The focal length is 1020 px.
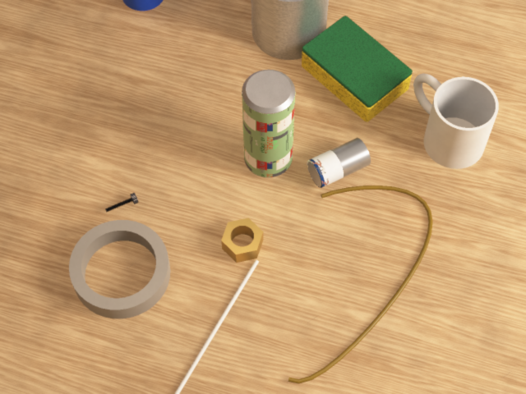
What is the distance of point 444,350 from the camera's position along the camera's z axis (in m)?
1.02

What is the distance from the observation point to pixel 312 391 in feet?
3.27

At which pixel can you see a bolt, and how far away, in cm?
[124, 202], 108.9 cm

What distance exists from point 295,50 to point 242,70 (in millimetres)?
65

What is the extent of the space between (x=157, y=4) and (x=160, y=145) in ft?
0.65

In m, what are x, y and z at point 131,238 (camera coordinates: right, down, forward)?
(-0.137, 0.043, 1.068)

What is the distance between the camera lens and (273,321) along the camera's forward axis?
1.03 meters

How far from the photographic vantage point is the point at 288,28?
113.7 cm

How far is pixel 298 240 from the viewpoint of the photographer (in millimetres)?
1075

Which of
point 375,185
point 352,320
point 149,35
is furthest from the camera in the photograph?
point 149,35

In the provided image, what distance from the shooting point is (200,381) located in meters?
1.00

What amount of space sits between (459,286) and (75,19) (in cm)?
55.0

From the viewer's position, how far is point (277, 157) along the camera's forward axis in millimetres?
1073

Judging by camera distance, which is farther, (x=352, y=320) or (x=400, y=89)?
(x=400, y=89)

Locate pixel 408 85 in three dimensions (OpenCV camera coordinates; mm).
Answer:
(164, -126, 1156)

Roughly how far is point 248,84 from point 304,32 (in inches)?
6.66

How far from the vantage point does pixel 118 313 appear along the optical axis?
1.02 m

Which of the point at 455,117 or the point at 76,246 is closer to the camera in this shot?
the point at 76,246
